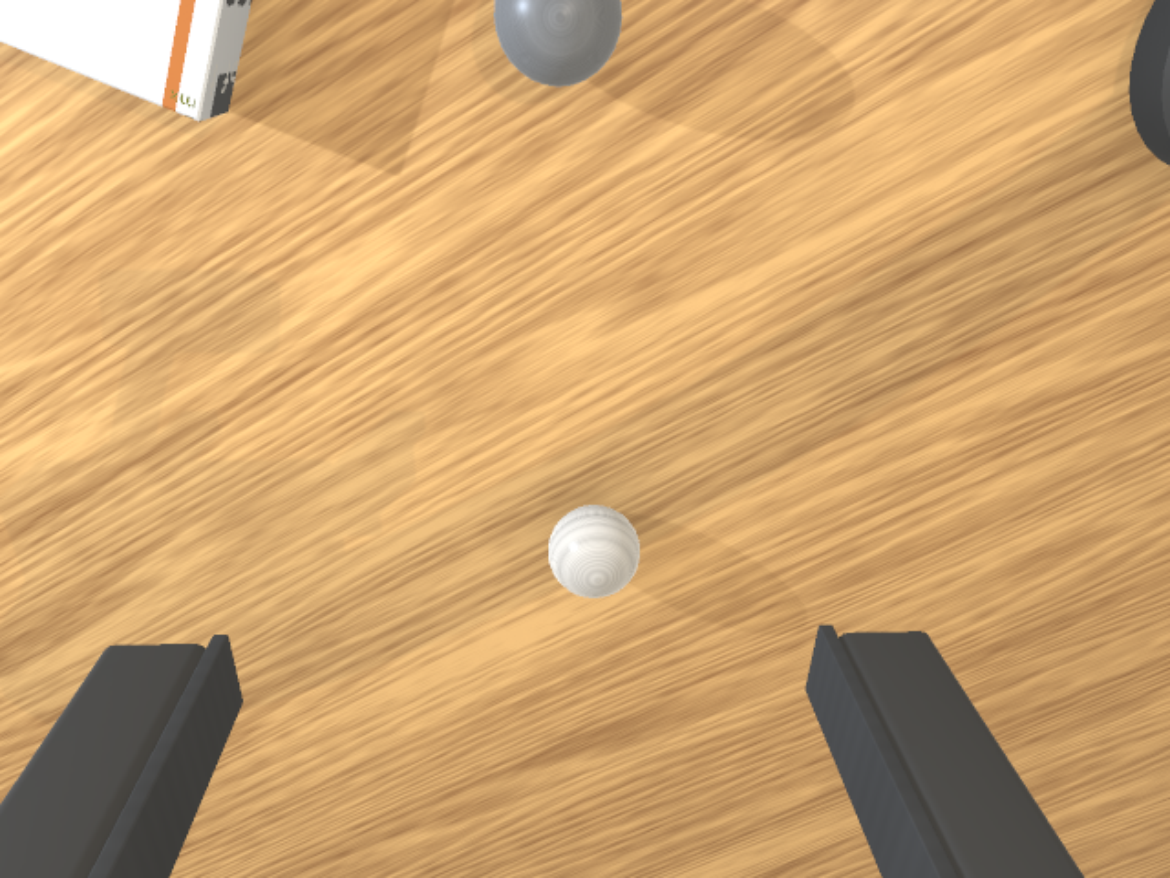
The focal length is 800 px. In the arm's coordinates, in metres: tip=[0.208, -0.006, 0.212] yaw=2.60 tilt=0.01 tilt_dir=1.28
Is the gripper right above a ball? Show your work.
Ball: pixel (558, 37)
Where the gripper would land: (529, 206)
Offset right in the image ≈ 0.009 m
Offset up in the image ≈ 0.058 m
Image right, in the arm's axes = (cos(yaw), sin(yaw)) = (cos(2.60), sin(2.60)) = (-0.857, 0.516)
Image up, in the arm's axes = (-sin(yaw), cos(yaw)) = (-0.516, -0.857)
Move = offset right × image right + offset up × image up = 0.009 × (-0.857, 0.516) + 0.058 × (-0.516, -0.857) = (-0.038, -0.045) m
Goal = tip + move = (0.208, -0.006) + (-0.038, -0.045) = (0.170, -0.051) m
Length of the move = √((-0.038)² + (-0.045)²) = 0.059 m
Lined up (within 0.02 m)? 0.059 ≥ 0.02, so no
